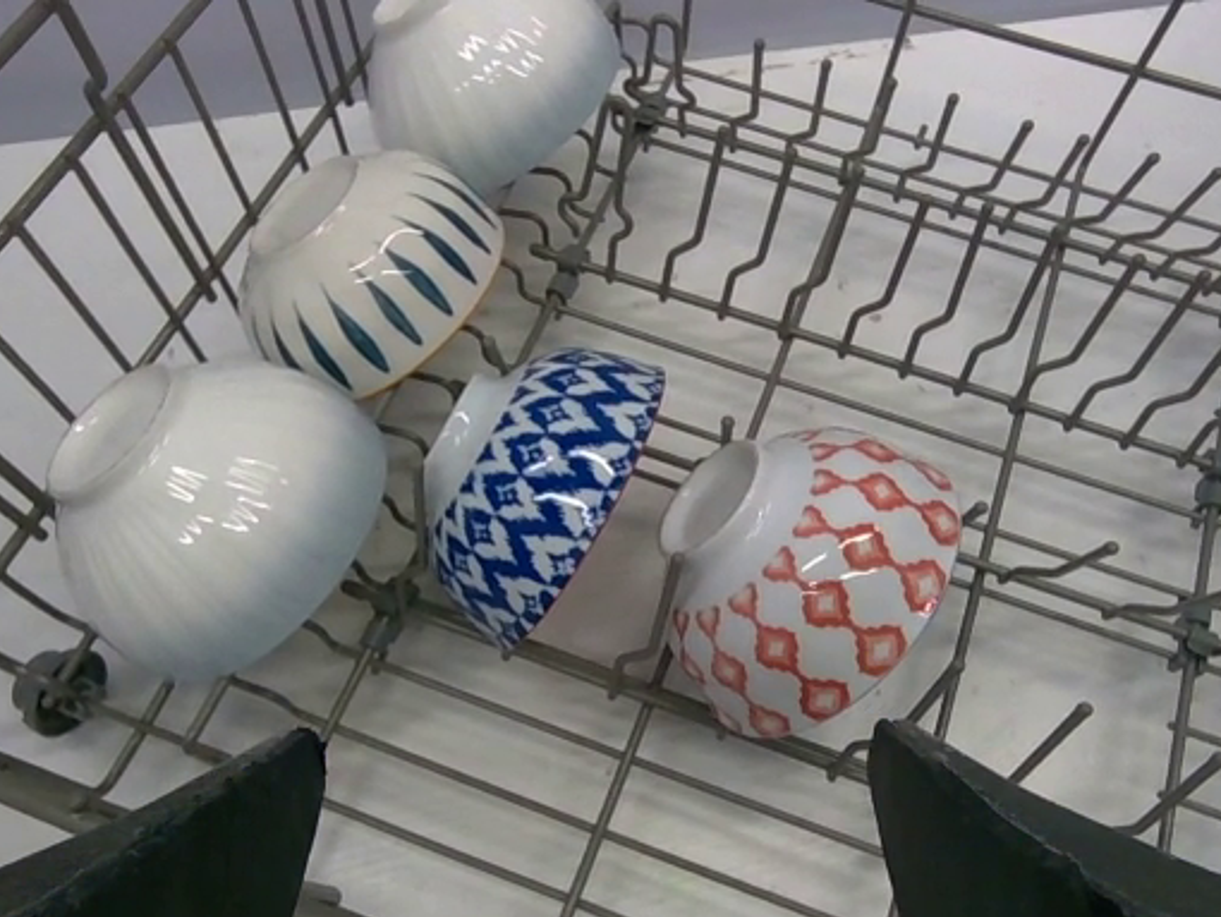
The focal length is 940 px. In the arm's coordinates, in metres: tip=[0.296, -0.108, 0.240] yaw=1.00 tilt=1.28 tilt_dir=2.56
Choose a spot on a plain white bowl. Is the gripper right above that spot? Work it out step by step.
Plain white bowl: at (216, 489)
Going straight down, the gripper lands at: (608, 891)
Gap right in the image ≈ -0.116 m
Gap up in the image ≈ 0.101 m
Image right, in the arm's axes = (cos(yaw), sin(yaw)) = (cos(1.00), sin(1.00)) = (0.540, 0.841)
Image up, in the arm's axes = (-sin(yaw), cos(yaw)) = (-0.841, 0.540)
Move = gap right · image right + gap up · image up = -0.116 · (0.540, 0.841) + 0.101 · (-0.841, 0.540) = (-0.148, -0.043) m
Goal = tip + move = (0.296, -0.108) + (-0.148, -0.043) = (0.148, -0.151) m
Distance to move = √((-0.148)² + (-0.043)²) = 0.154 m
Lined up (within 0.02 m)? 0.154 ≥ 0.02, so no
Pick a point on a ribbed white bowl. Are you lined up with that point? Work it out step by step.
Ribbed white bowl: at (482, 84)
Going straight down, the gripper lands at: (608, 891)
Gap right in the image ≈ -0.053 m
Gap up in the image ≈ 0.292 m
Image right, in the arm's axes = (cos(yaw), sin(yaw)) = (cos(1.00), sin(1.00)) = (0.540, 0.841)
Image up, in the arm's axes = (-sin(yaw), cos(yaw)) = (-0.841, 0.540)
Move = gap right · image right + gap up · image up = -0.053 · (0.540, 0.841) + 0.292 · (-0.841, 0.540) = (-0.274, 0.113) m
Goal = tip + move = (0.296, -0.108) + (-0.274, 0.113) = (0.022, 0.005) m
Distance to move = √((-0.274)² + 0.113²) = 0.296 m
Lined up (within 0.02 m)? 0.296 ≥ 0.02, so no
